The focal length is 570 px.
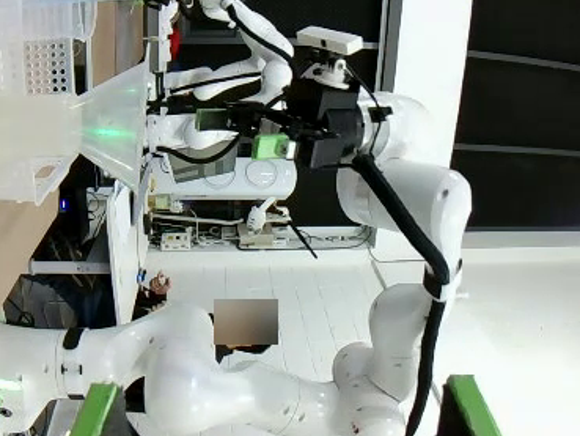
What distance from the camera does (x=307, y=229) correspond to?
18.291 ft

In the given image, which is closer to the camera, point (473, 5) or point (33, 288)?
point (33, 288)

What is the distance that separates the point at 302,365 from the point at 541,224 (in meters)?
3.149

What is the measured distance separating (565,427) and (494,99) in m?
2.927

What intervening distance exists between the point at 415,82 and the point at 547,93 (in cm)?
132.8

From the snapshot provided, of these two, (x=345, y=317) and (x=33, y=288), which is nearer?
(x=33, y=288)

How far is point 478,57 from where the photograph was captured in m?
4.662

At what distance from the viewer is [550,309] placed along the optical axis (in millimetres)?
4465

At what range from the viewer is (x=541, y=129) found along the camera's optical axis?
198.28 inches

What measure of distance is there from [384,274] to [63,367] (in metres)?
4.591

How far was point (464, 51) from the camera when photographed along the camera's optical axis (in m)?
4.610

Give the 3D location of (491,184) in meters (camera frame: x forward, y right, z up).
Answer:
(5.277, 1.950, 0.327)

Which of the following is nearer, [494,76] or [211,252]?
[494,76]

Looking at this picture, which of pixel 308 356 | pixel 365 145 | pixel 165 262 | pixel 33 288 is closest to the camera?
pixel 365 145

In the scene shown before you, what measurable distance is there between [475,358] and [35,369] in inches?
142.04

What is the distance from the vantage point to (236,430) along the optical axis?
332.4 centimetres

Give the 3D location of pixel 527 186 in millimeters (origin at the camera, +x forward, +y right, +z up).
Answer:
(5322, 2360, 322)

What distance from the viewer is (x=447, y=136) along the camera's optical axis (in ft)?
16.387

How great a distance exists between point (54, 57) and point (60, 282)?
1.916 meters

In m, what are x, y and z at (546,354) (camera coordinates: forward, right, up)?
(3.899, 1.932, -1.018)

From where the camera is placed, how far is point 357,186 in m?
0.713

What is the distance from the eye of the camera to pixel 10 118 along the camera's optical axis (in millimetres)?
383

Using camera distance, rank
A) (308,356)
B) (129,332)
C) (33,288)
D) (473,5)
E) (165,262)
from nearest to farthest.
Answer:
(129,332)
(33,288)
(308,356)
(473,5)
(165,262)
